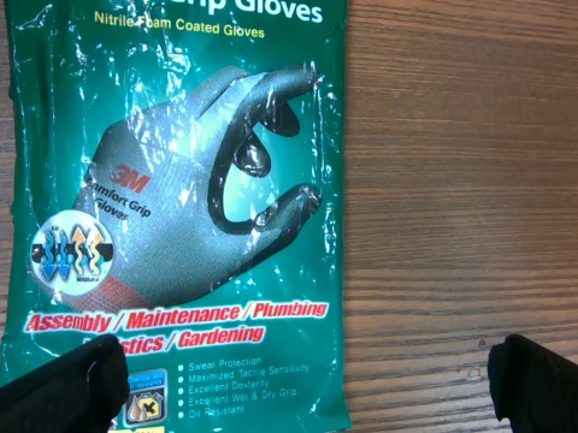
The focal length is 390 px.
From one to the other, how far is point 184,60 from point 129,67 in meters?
0.021

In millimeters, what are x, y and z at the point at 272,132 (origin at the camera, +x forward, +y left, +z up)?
(164, 6, 35)

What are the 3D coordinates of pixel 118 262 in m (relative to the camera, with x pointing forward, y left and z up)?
(0.152, 0.064, -0.018)

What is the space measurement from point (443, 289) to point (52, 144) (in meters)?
0.185

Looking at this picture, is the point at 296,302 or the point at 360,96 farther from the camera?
the point at 360,96

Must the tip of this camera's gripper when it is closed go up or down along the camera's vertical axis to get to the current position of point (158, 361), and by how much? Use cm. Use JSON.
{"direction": "down", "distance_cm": 2.2}

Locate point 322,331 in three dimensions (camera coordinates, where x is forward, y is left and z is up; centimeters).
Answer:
(17.0, -1.5, -5.0)

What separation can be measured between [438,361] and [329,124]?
0.433 ft

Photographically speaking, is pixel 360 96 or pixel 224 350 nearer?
pixel 224 350

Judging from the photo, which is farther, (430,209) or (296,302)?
(430,209)

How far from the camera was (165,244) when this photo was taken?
0.156 metres

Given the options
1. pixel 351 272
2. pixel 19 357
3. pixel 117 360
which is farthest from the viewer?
pixel 351 272

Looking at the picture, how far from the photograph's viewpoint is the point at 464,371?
19.8 centimetres

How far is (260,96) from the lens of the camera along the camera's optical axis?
6.39 inches

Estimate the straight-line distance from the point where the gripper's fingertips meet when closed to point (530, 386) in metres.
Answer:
0.049

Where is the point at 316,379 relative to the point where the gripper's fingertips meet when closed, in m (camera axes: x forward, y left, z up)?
(0.074, -0.007, -0.037)

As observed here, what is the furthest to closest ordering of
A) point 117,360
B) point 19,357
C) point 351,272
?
1. point 351,272
2. point 19,357
3. point 117,360

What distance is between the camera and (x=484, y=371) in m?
0.200

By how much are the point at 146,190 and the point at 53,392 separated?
0.094m

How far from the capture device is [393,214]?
19.1cm

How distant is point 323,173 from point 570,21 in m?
0.176

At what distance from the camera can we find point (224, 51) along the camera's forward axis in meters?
0.159

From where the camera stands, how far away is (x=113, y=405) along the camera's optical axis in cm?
9.3

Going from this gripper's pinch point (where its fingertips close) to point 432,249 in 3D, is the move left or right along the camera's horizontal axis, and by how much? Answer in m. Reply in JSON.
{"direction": "right", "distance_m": 0.068}

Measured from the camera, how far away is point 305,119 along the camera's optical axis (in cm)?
16.7

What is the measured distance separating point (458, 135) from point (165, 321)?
16.5cm

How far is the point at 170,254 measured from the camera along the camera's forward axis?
15.7cm
